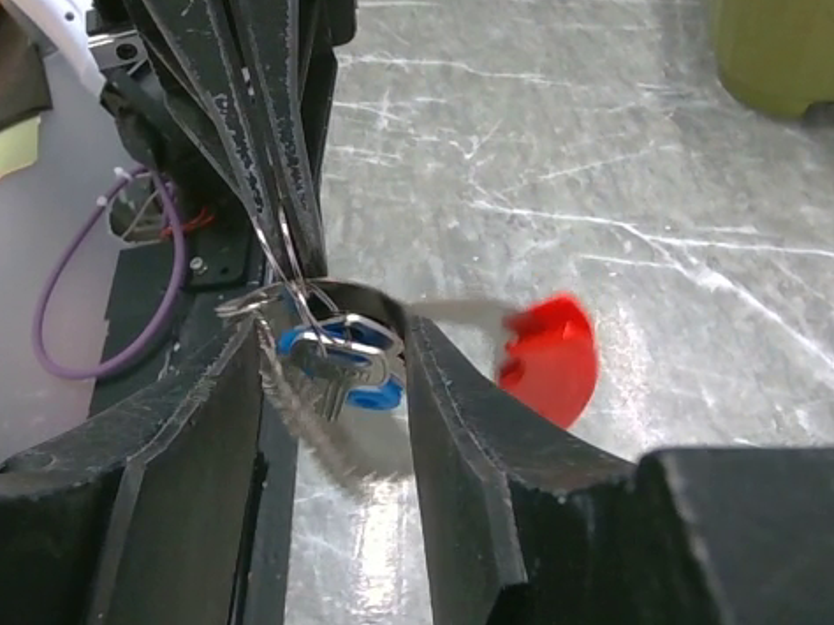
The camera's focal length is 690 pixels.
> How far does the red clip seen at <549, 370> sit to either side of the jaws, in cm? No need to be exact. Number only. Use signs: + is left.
-6
